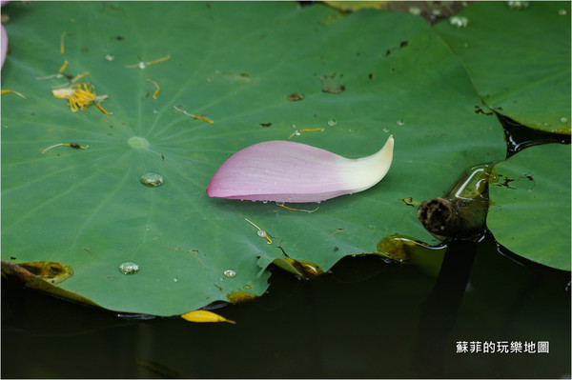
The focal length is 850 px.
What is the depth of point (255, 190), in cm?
49.4
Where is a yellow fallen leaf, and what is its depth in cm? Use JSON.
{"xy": [205, 317], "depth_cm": 46.7}
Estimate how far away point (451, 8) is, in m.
0.700
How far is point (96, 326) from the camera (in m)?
0.461
